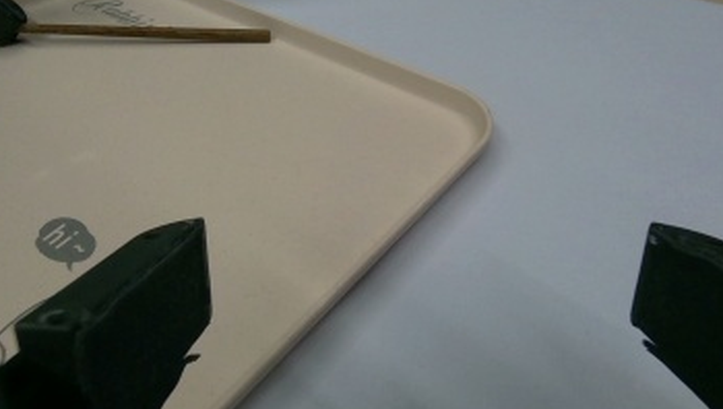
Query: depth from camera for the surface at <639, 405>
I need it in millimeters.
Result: That's 136 mm.
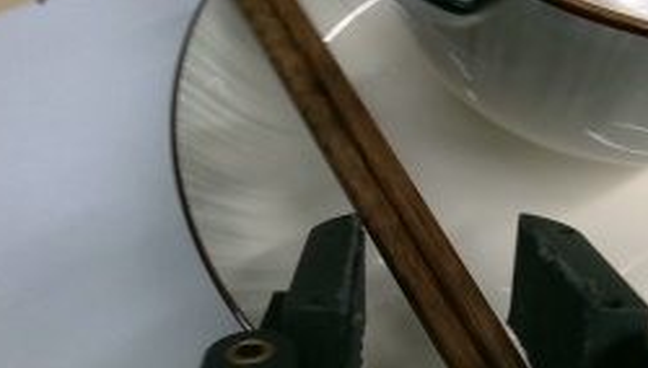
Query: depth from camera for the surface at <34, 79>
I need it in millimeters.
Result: That's 177 mm.
